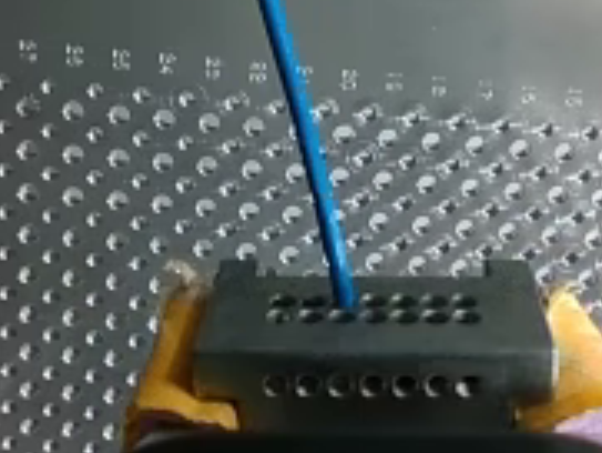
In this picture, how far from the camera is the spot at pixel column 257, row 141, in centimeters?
44.7 cm
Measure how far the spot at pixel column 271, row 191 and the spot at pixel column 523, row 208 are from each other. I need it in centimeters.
11.6 cm
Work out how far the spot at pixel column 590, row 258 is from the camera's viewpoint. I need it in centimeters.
46.0 cm
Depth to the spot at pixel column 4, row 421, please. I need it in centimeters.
50.2 cm
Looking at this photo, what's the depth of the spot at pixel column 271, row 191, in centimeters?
45.7 cm
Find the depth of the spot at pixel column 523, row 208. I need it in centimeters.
45.3 cm
